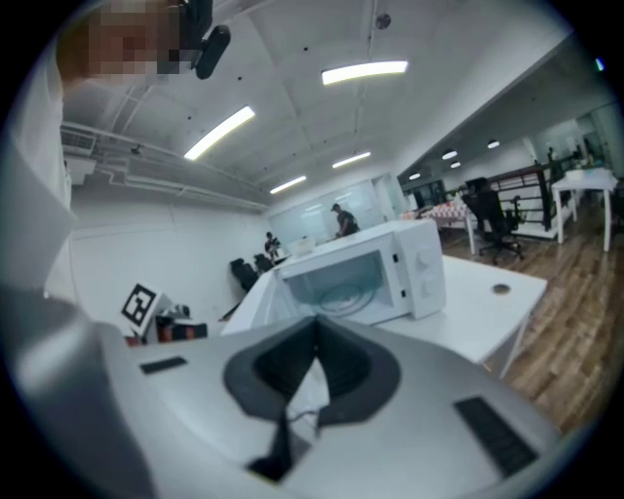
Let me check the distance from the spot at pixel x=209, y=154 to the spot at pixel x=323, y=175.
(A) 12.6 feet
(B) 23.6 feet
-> (A) 12.6 feet
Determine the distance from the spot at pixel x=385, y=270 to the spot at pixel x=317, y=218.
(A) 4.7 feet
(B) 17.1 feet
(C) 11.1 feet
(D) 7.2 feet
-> (B) 17.1 feet
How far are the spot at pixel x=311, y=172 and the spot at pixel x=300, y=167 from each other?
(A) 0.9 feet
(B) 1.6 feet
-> (B) 1.6 feet
